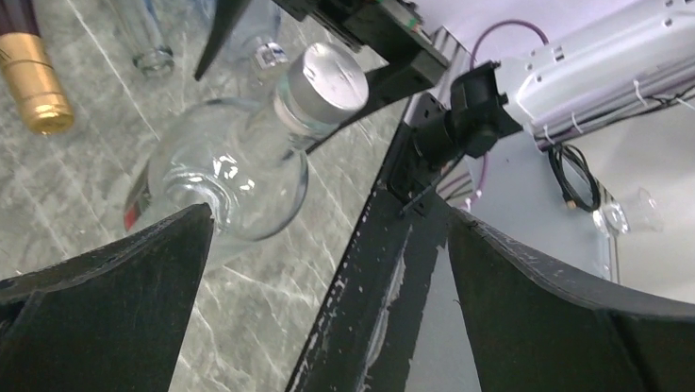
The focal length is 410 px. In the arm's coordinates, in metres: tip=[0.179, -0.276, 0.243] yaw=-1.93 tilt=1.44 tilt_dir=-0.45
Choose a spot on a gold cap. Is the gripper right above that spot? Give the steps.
Gold cap: pixel (17, 47)
Spot straight below the gripper: (171, 312)
Gap right in the image ~ -0.143 m
Gap up in the image ~ 0.137 m
Image right, in the arm's axes = (cos(yaw), sin(yaw)) = (cos(-1.93), sin(-1.93)) = (-0.352, -0.936)
Image up, in the arm's axes = (-sin(yaw), cos(yaw)) = (0.936, -0.352)
Move = gap right * image right + gap up * image up = -0.143 * (-0.352, -0.936) + 0.137 * (0.936, -0.352) = (0.179, 0.086) m
New position = tip + move = (0.179, -0.276) + (0.179, 0.086) = (0.358, -0.190) m
Length of the move = sqrt(0.179**2 + 0.086**2) = 0.199 m
Lined up (within 0.02 m)? 0.199 >= 0.02, so no
